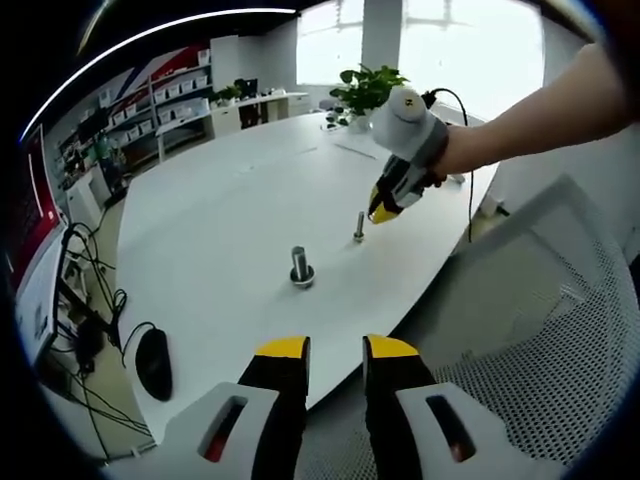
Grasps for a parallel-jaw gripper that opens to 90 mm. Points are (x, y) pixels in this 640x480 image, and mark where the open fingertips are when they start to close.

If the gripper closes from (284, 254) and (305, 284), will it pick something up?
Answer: Yes

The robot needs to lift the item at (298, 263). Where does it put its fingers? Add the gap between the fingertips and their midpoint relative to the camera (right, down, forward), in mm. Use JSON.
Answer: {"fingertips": [[279, 271], [320, 260]], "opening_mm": 60, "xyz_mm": [-47, 32, 292]}

